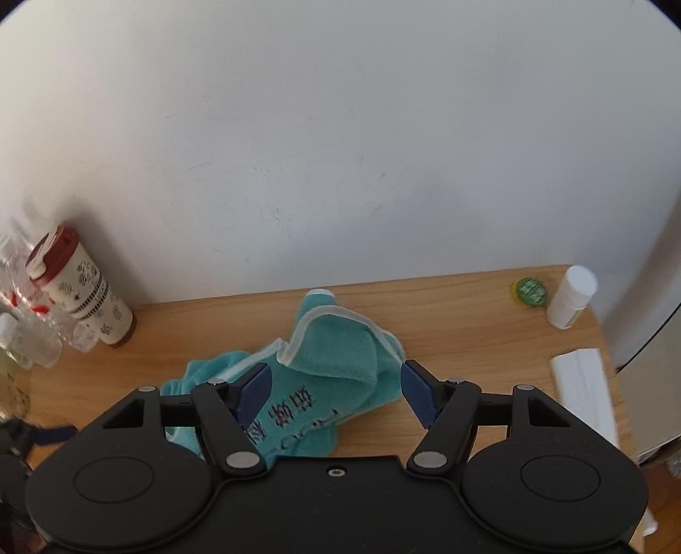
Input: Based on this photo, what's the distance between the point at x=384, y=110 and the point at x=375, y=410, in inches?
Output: About 10.8 inches, straight-line.
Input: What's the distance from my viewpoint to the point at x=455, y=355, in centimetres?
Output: About 32.2 centimetres from the camera.
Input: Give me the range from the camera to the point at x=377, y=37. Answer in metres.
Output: The camera is 0.172 metres from the point at x=377, y=37.
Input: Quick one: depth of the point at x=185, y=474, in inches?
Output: 2.0 inches, roughly.
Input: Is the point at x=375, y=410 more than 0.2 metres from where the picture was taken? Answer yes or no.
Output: Yes
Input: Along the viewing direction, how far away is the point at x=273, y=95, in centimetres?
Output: 21.3 centimetres, roughly.
